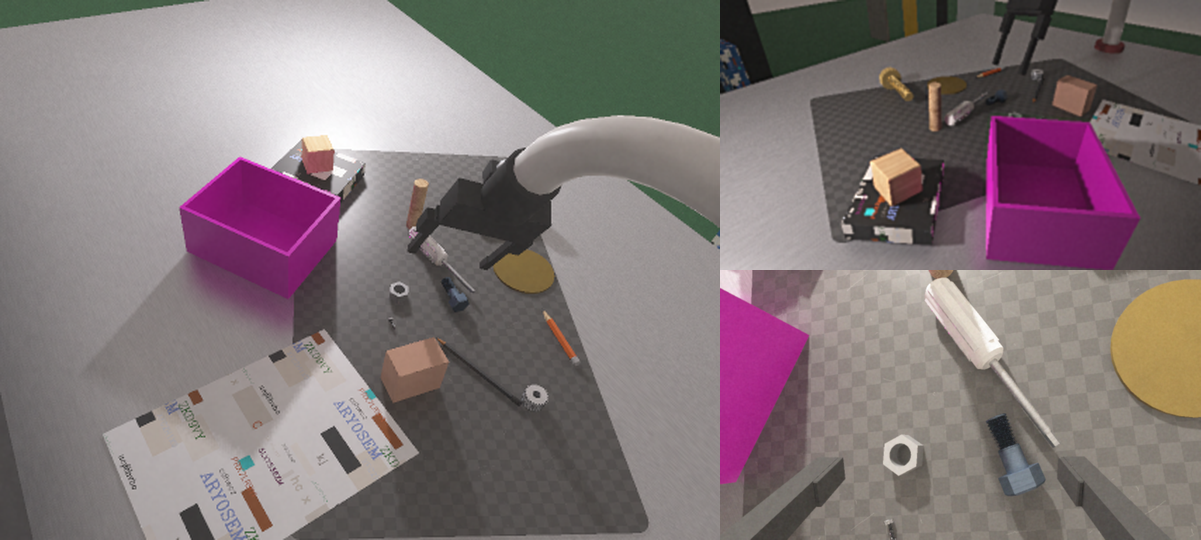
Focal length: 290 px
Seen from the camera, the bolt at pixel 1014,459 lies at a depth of 185mm.
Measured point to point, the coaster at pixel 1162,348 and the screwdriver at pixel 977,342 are 124mm apart.
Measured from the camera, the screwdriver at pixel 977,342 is 196mm away.
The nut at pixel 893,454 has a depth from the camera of 215mm.
